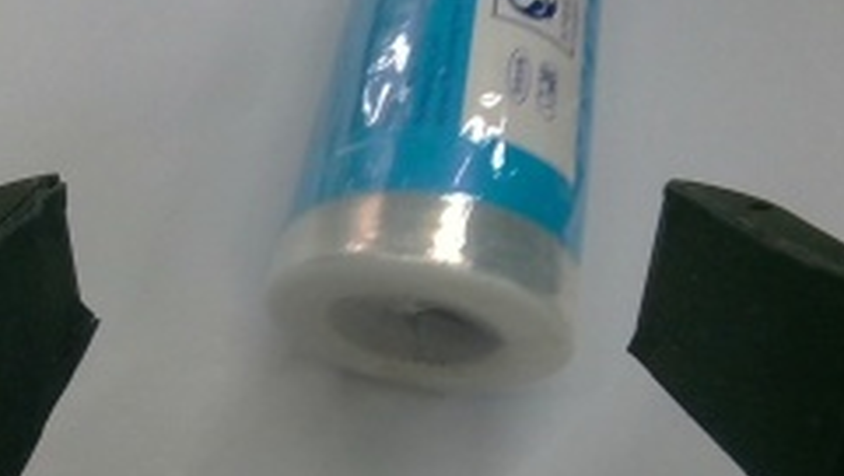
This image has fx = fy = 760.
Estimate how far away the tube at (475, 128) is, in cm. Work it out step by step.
True span ~ 5.0 cm
Edge pixels: (328, 116), (586, 138)
Span in pixels = sqrt((586 - 328)**2 + (138 - 116)**2) = 259 px
Depth = focal length * true span / span in pixels = 760 * 5.0 / 259 = 14.7 cm
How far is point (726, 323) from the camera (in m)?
0.089
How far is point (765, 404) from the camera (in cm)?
8.4
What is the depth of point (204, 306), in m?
0.178
